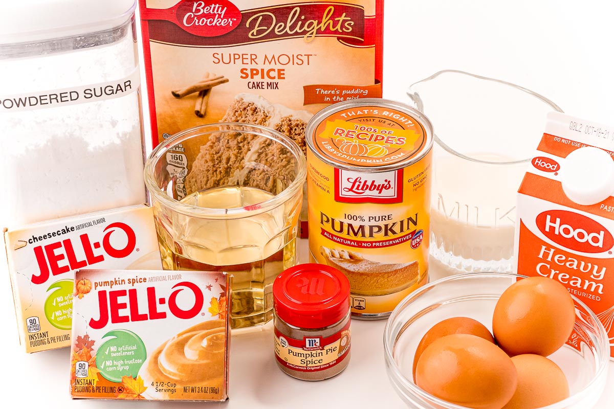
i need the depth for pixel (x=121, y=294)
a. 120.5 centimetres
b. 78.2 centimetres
b.
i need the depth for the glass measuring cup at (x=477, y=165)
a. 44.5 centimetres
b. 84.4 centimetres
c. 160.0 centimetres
b.
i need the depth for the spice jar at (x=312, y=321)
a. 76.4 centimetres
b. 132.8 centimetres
a.
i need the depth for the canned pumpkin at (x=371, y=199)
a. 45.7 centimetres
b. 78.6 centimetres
b.
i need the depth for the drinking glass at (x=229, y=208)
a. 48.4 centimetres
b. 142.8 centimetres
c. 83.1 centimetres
c.
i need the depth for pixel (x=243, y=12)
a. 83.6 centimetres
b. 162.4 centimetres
a.
